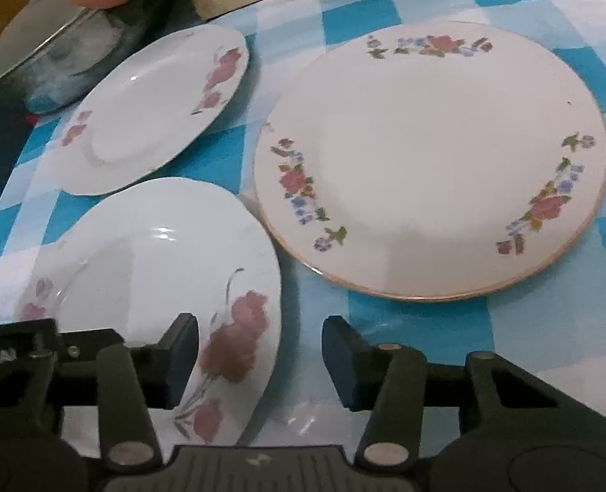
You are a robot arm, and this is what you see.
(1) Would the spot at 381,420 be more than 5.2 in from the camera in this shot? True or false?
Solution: false
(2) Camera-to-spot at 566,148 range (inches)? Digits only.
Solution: 6.5
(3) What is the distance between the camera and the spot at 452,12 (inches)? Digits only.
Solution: 10.0
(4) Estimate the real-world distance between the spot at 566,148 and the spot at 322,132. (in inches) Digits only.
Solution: 4.9
